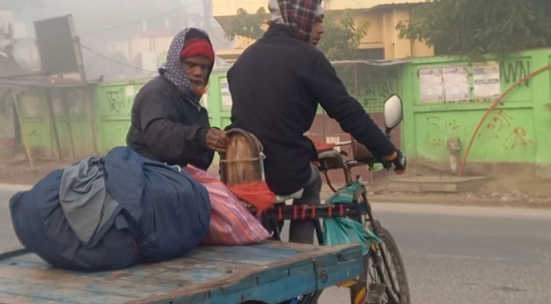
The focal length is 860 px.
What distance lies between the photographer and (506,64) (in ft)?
48.6

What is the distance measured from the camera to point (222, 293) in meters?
3.10

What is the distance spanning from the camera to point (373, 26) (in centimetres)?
2185

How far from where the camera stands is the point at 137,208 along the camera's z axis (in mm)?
3289

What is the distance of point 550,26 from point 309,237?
1155 cm

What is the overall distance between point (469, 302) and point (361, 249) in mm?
2768

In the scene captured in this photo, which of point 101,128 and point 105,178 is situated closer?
point 105,178

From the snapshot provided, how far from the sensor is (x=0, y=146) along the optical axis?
954 inches

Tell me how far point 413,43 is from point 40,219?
18.0 meters

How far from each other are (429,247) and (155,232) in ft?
18.9

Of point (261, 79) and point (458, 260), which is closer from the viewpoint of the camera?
point (261, 79)

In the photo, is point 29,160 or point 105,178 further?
point 29,160

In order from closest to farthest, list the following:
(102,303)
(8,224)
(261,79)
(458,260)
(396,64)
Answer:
(102,303)
(261,79)
(458,260)
(8,224)
(396,64)

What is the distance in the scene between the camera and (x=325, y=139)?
1617 centimetres

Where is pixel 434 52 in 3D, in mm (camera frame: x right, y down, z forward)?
(3057, -1919, 16473)

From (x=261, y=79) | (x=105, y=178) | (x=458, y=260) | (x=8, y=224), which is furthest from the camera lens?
(x=8, y=224)

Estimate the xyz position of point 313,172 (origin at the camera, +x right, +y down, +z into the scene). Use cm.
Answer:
(20, 11, 459)

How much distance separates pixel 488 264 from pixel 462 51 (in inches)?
311

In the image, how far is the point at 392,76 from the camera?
16077mm

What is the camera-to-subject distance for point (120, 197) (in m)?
3.29

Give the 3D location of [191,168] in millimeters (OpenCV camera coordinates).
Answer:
(-385, 77, 3944)

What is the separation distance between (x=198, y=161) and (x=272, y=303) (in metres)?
1.21

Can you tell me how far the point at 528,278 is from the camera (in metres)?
7.20
